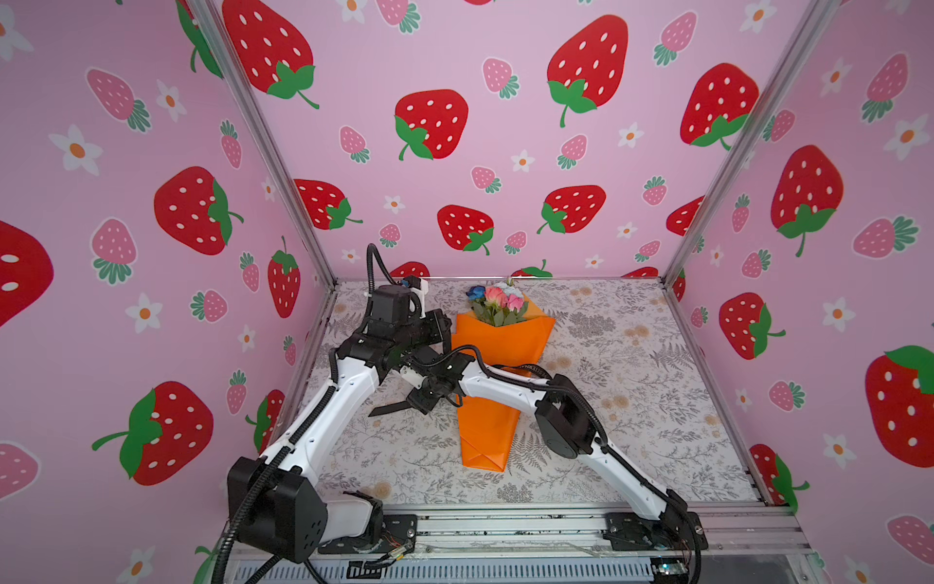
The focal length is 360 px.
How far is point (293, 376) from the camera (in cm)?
104.7
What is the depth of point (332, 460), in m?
0.858
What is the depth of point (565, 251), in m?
1.194
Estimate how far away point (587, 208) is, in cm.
107.7
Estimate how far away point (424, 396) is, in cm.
86.5
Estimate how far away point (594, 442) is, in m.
0.627
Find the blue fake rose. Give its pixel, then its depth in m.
(475, 292), 1.139 m
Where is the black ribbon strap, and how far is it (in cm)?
(406, 406), 94.7 cm
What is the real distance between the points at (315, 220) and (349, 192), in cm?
15.6
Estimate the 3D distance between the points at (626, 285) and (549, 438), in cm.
79.4
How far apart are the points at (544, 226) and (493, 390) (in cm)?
64.7
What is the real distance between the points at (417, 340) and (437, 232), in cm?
54.9
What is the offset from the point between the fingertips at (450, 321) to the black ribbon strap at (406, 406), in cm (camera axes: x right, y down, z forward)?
-12.9, 22.8, 13.9
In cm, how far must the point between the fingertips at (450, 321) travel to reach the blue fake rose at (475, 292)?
34.6
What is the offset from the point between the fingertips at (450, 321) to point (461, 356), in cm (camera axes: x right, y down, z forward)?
2.9, 7.2, -6.4
